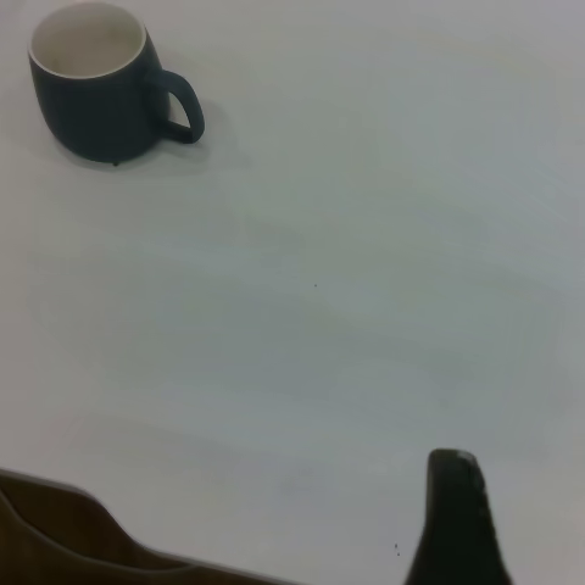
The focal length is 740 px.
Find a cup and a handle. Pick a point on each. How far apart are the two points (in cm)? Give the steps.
Cup: at (101, 82), depth ≈ 49.9 cm
Handle: at (174, 84), depth ≈ 52.8 cm
Offset in the image plane ≈ 4.3 cm
Depth offset = 52.8 - 49.9 = 2.9 cm
Straight-line distance = √(offset in the image plane² + depth offset²) = √(4.3² + 2.9²) = 5.2 cm
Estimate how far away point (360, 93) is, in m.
0.623
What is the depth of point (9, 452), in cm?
46.7
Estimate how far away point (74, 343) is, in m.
0.505
